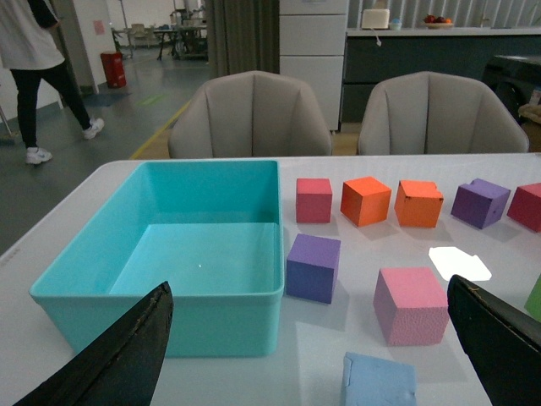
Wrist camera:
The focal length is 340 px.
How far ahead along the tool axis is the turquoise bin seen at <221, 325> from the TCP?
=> 147 mm
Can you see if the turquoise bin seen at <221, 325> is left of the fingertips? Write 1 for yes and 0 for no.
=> 1
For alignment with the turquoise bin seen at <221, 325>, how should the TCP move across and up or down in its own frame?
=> 56 mm to the left; 191 mm down
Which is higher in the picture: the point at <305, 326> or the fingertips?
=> the fingertips
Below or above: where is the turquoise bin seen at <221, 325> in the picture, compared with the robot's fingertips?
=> below
